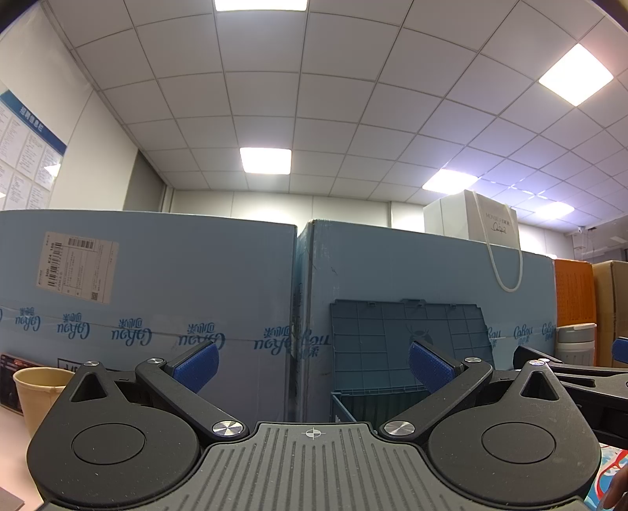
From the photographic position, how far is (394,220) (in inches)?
164.69

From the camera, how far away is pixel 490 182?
3.256 meters

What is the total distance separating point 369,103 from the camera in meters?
2.164

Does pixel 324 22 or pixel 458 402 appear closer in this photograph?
pixel 458 402

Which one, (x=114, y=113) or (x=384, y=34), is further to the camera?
(x=114, y=113)

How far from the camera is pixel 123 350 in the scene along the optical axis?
27.5 cm

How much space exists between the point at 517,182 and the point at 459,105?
6.048 ft

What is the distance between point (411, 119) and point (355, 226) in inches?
99.61

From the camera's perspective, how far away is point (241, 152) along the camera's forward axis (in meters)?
3.020

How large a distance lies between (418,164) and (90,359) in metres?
3.473

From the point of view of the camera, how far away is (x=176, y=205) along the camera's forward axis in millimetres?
3926

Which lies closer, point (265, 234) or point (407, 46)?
point (265, 234)

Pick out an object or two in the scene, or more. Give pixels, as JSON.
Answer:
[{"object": "paper cup", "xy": [35, 393]}]

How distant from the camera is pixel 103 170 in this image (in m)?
2.157

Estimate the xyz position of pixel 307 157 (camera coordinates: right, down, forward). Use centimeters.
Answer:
(-8.3, -129.6, 314.9)

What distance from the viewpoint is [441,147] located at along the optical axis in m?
2.683

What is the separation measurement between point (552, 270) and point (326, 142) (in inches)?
109.72

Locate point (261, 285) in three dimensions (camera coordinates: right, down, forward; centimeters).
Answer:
(-5.9, 1.5, 32.4)
